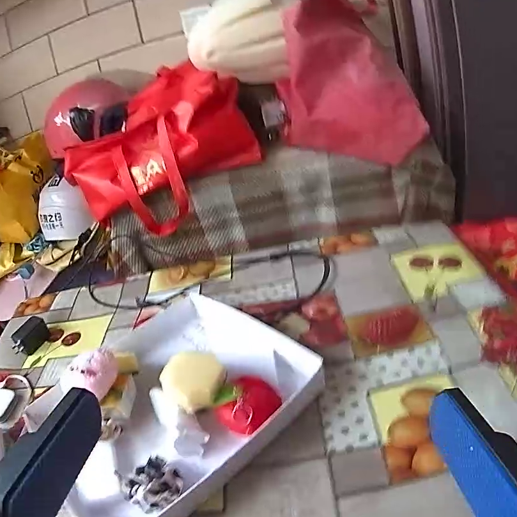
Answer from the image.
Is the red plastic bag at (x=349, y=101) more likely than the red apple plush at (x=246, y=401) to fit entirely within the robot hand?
no
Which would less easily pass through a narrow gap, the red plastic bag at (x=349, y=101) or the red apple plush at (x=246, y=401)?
the red plastic bag
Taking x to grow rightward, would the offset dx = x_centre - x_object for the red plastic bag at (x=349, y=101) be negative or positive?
negative
